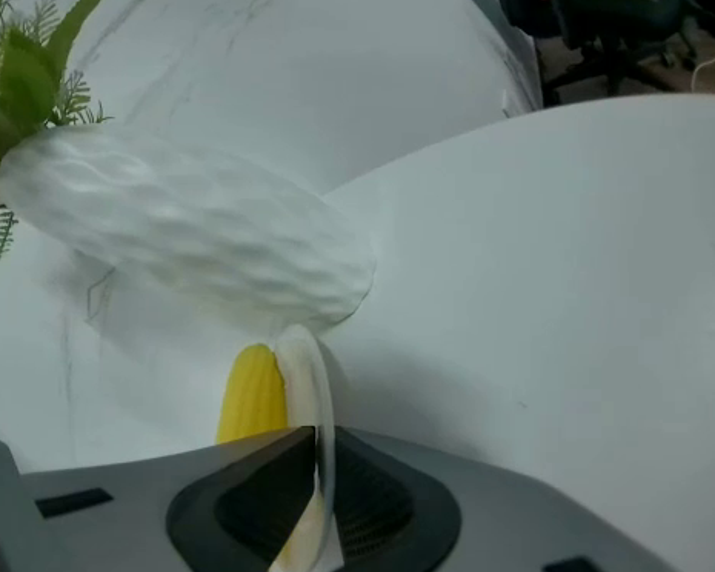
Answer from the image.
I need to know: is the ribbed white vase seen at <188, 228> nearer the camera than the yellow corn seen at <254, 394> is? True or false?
True.
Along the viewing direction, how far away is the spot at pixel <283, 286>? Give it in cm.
10.1
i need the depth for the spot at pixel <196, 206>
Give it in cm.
7.3
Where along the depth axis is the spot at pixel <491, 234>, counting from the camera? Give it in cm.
9.2
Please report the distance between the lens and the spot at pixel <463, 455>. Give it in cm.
6.8
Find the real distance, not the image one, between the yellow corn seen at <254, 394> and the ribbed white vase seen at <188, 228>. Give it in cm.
10.2
